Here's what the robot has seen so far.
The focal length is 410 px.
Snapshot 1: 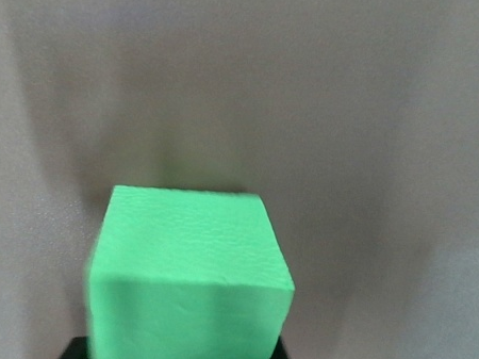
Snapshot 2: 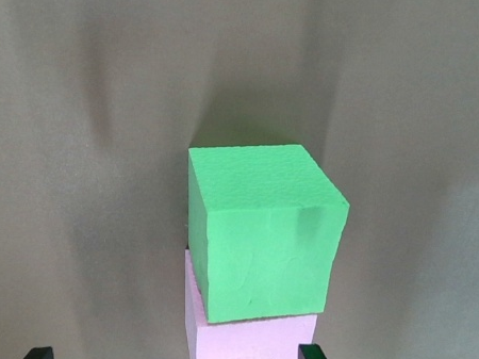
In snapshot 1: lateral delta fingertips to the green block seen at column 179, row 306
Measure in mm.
3 mm to the right.
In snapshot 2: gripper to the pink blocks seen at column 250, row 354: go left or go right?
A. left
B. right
B
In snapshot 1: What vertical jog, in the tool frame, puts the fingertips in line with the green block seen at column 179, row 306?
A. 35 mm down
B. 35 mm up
B
